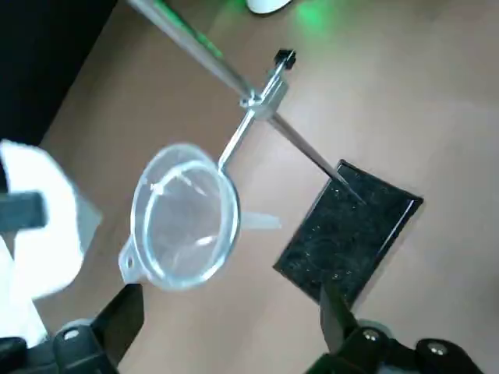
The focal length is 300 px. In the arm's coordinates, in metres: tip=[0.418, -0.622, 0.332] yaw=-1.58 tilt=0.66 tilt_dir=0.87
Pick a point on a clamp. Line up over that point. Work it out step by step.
Clamp: pixel (267, 97)
Spot straight below the gripper: (369, 281)
Error right in the image ~ 0.016 m, ignoring height (the point only appears left of the landing spot because of the viewpoint)
Error up in the image ~ 0.113 m
Image right, in the arm's axes = (cos(yaw), sin(yaw)) = (cos(-1.58), sin(-1.58)) = (-0.009, -1.000)
Image up, in the arm's axes = (-sin(yaw), cos(yaw)) = (1.000, -0.009)
Move = error right * image right + error up * image up = 0.016 * (-0.009, -1.000) + 0.113 * (1.000, -0.009) = (0.113, -0.017) m
Goal = tip + move = (0.418, -0.622) + (0.113, -0.017) = (0.531, -0.639) m
Length of the move = sqrt(0.113**2 + (-0.017)**2) = 0.114 m
Lined up before moving (within 0.02 m)? 0.114 >= 0.02, so no
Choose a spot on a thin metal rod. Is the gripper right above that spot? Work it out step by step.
Thin metal rod: pixel (304, 146)
Spot straight below the gripper: (369, 281)
Error right in the image ~ 0.008 m, ignoring height (the point only appears left of the landing spot because of the viewpoint)
Error up in the image ~ 0.111 m
Image right, in the arm's axes = (cos(yaw), sin(yaw)) = (cos(-1.58), sin(-1.58)) = (-0.009, -1.000)
Image up, in the arm's axes = (-sin(yaw), cos(yaw)) = (1.000, -0.009)
Move = error right * image right + error up * image up = 0.008 * (-0.009, -1.000) + 0.111 * (1.000, -0.009) = (0.111, -0.009) m
Goal = tip + move = (0.418, -0.622) + (0.111, -0.009) = (0.529, -0.631) m
Length of the move = sqrt(0.111**2 + (-0.009)**2) = 0.111 m
Lined up (within 0.02 m)? 0.111 >= 0.02, so no
